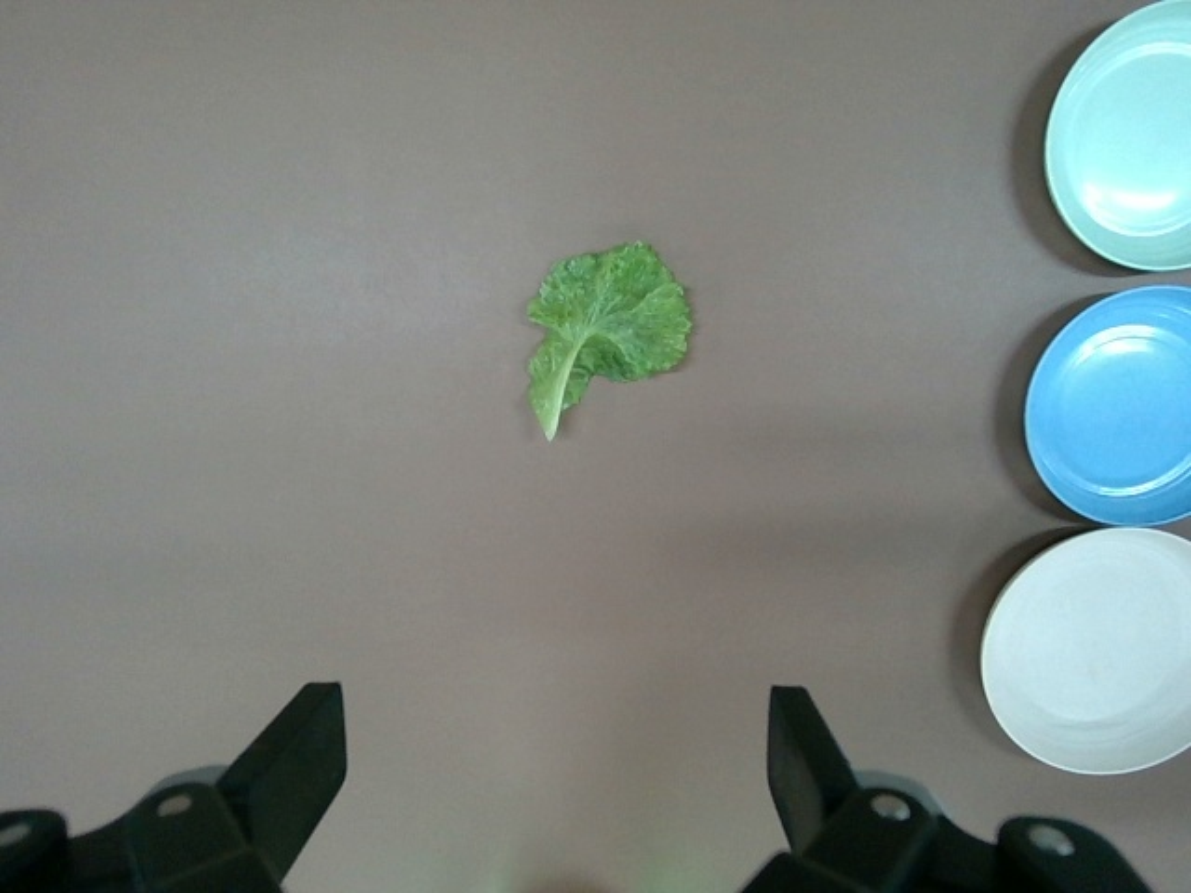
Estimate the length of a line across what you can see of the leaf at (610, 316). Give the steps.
Physical size ≈ 13.9 cm
Edge pixels: (529, 366), (674, 279)
Size in pixels = sqrt((674 - 529)^2 + (366 - 279)^2) = 169 px
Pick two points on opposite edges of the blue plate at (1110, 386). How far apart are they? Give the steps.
Physical size ≈ 18.7 cm
Edge pixels: (1108, 298), (1108, 523)
Size in pixels = 523 - 298 = 225 px
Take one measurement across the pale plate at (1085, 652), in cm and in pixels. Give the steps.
Physical size ≈ 21.6 cm
Edge pixels: (1085, 534), (1085, 773)
Size in pixels = 773 - 534 = 239 px
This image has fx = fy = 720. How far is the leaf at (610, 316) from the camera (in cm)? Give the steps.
Distance from the camera = focal length * physical size / size in pixels = 720 * 13.9 / 169 = 59.2 cm
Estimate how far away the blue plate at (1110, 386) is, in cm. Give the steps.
Distance from the camera = focal length * physical size / size in pixels = 720 * 18.7 / 225 = 59.8 cm
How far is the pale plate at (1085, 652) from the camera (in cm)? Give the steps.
Distance from the camera = focal length * physical size / size in pixels = 720 * 21.6 / 239 = 65.1 cm
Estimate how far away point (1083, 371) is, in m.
0.591
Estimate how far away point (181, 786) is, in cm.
11.0
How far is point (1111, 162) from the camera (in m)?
0.565
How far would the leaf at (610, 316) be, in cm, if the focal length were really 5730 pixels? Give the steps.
Distance from the camera = focal length * physical size / size in pixels = 5730 * 13.9 / 169 = 471.3 cm
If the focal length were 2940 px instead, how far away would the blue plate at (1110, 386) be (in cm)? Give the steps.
Distance from the camera = focal length * physical size / size in pixels = 2940 * 18.7 / 225 = 244.3 cm
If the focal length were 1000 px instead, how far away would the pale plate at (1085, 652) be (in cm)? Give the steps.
Distance from the camera = focal length * physical size / size in pixels = 1000 * 21.6 / 239 = 90.4 cm
